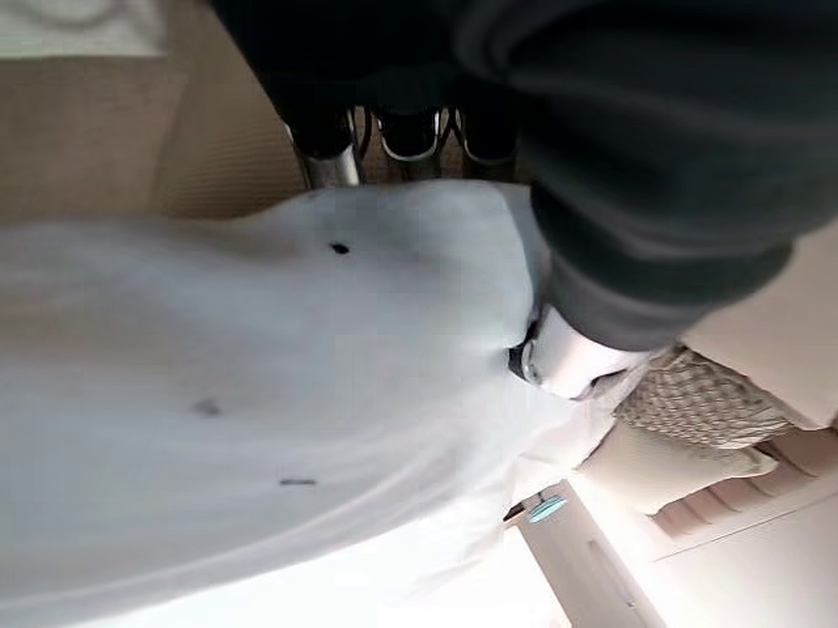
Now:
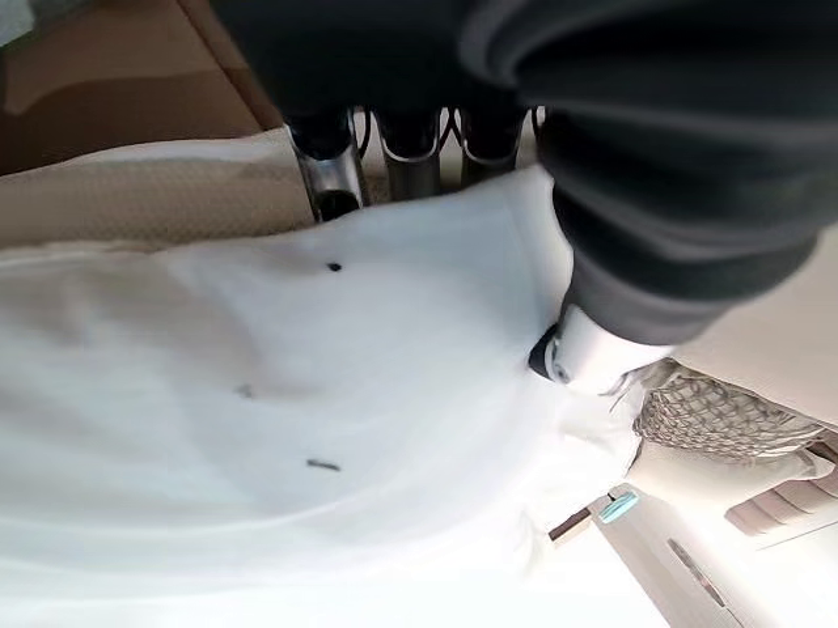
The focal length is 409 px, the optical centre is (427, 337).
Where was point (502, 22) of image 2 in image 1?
on the gripper
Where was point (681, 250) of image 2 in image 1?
on the gripper
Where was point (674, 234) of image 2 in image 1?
on the gripper
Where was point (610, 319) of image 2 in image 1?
on the gripper
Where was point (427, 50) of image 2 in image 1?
on the gripper
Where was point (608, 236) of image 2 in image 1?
on the gripper
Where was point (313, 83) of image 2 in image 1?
on the gripper
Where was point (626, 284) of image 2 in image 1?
on the gripper
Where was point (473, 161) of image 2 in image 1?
on the gripper
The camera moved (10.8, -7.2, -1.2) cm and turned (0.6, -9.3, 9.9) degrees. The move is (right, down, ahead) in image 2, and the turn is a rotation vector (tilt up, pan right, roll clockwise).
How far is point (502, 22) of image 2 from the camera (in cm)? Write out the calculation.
Match in image 1: it moves with the camera, so can't triangulate
Depth by eye ≈ 6.4 cm
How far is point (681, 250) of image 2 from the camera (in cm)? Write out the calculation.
Match in image 1: it moves with the camera, so can't triangulate
Depth by eye ≈ 7.4 cm
